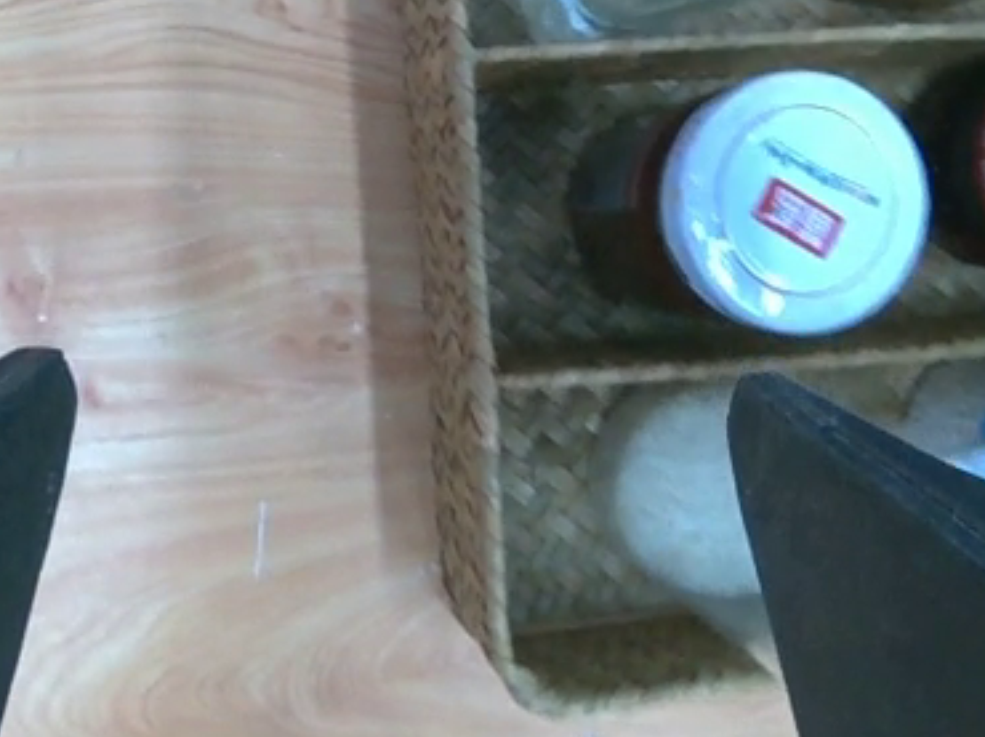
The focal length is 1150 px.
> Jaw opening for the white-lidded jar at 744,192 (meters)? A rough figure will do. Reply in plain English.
Close to 0.06 metres.
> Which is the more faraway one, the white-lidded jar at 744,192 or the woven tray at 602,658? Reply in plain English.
The woven tray is deeper.
